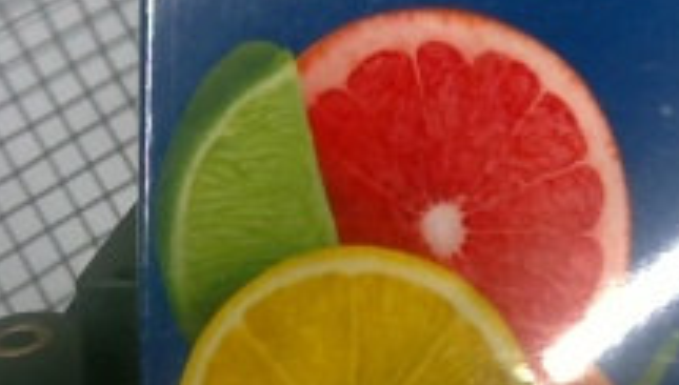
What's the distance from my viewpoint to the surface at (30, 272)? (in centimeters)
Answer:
25.8 centimeters
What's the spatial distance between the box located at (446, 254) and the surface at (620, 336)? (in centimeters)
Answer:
1.9 centimeters
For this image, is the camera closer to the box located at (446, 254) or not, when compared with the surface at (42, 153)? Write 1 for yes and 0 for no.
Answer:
1
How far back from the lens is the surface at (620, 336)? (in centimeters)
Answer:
6.6 centimeters
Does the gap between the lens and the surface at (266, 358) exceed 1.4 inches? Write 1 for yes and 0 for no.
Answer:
1
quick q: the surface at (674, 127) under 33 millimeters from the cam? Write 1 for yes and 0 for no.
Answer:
0
